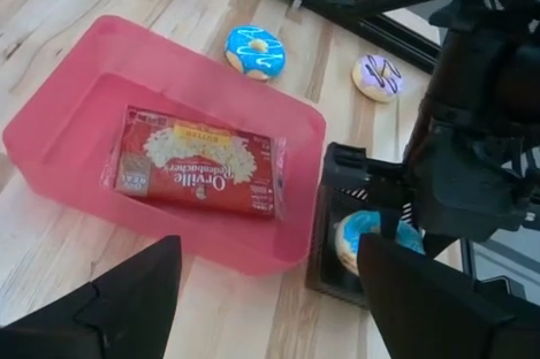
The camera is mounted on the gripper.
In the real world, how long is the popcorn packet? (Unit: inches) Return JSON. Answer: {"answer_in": 6.8}
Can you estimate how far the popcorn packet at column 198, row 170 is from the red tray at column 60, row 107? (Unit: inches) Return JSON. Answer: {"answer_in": 5.5}
